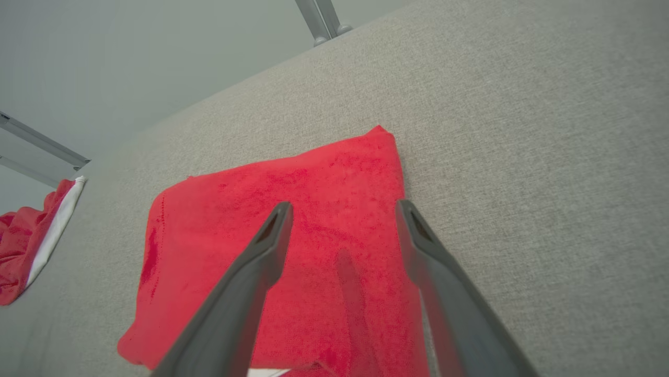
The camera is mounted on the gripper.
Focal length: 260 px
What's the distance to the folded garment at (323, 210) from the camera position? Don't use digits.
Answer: one hundred seventy-five millimetres
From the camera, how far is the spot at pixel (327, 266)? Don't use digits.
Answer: one hundred sixty millimetres
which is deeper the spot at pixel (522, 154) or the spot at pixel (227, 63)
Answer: the spot at pixel (227, 63)
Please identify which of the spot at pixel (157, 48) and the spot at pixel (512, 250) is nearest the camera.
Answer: the spot at pixel (512, 250)
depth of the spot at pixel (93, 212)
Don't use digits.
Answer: three hundred sixty-seven millimetres
